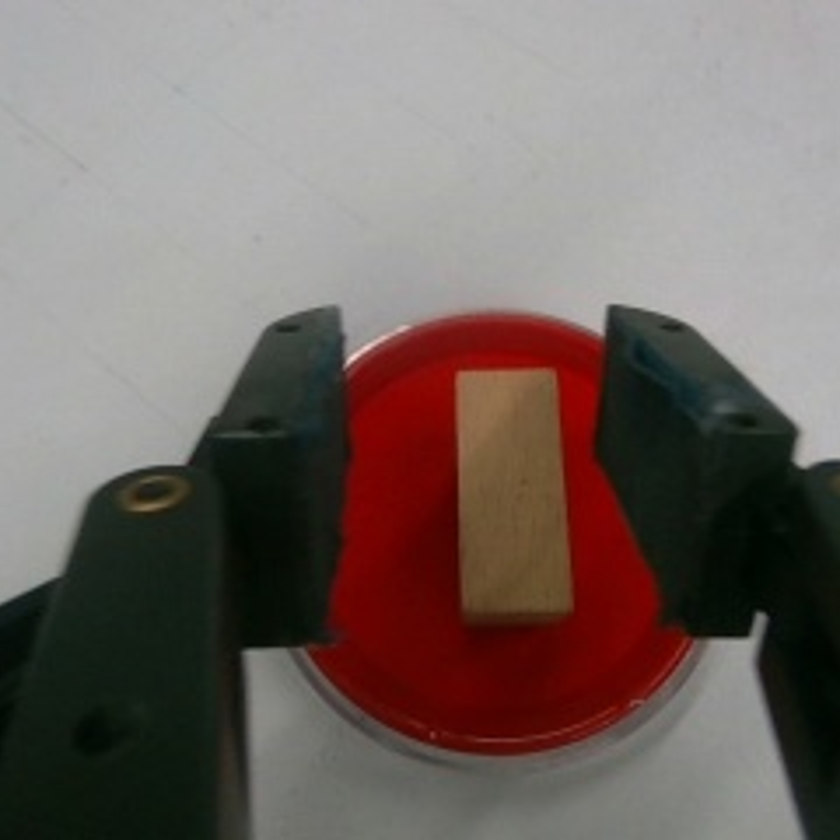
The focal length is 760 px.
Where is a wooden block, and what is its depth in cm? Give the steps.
Position in the image: (516, 495)
Edge pixels: (509, 369), (517, 624)
Apparent span = √((517 - 509)² + (624 - 369)²) = 255 px
Actual span ≈ 3.4 cm
Distance from the camera = focal length · actual span / apparent span = 760 · 3.4 / 255 = 10.1 cm
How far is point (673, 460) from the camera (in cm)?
8.4
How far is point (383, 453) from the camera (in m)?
0.14
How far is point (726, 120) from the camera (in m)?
0.17
